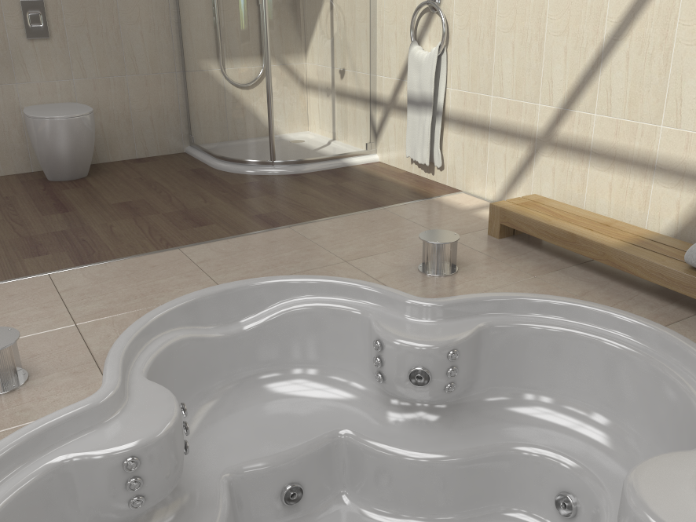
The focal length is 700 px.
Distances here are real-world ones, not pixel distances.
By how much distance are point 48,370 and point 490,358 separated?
4.51 feet

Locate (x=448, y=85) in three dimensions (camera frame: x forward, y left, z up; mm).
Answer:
(3514, -505, 883)

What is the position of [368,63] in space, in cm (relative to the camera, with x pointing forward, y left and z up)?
(399, -11, 113)

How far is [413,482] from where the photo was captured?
2234mm

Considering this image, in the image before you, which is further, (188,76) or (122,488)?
(188,76)

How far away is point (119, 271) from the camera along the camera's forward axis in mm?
2617

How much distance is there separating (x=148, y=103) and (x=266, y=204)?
1386 mm

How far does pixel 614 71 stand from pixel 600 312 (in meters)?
1.01

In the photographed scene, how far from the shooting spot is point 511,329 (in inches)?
90.7

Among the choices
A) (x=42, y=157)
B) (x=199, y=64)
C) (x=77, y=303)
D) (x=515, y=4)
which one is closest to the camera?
(x=77, y=303)

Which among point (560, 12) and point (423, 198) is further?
point (423, 198)

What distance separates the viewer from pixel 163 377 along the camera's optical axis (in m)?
2.20

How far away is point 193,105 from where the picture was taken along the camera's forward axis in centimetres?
428

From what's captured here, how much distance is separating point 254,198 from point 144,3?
151cm

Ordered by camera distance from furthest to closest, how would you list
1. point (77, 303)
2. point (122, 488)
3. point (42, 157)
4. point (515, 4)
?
point (42, 157), point (515, 4), point (77, 303), point (122, 488)

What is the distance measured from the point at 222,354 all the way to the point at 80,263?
732 millimetres

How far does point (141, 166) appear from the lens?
4167 mm

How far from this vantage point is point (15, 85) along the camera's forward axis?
387cm

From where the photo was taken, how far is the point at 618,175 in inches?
108

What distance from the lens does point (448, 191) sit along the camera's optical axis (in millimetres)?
3586

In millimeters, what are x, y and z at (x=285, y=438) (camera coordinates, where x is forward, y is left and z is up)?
(2295, 206, -585)

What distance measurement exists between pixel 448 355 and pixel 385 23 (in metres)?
2.34

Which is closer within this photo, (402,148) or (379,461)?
(379,461)
